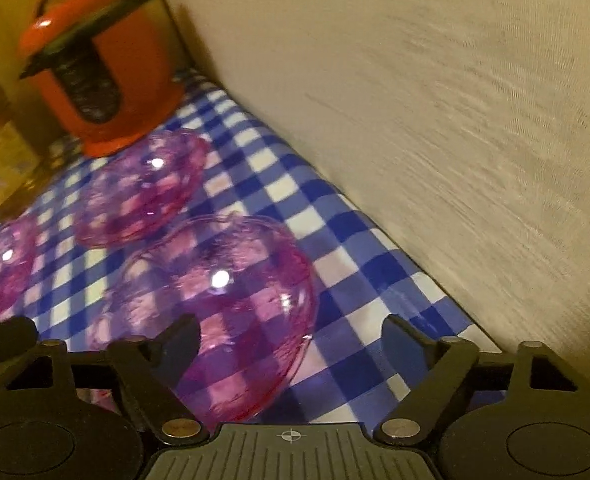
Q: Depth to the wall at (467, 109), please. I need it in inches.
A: 5.5 in
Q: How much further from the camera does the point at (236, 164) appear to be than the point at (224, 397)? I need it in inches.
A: 6.7 in
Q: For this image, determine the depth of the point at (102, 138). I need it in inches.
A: 20.3 in
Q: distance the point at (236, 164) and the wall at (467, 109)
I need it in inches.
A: 12.0 in
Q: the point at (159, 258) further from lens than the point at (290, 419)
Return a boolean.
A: true
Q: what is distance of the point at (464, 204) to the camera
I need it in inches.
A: 7.1 in
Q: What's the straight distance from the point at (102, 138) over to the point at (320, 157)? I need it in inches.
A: 14.8 in
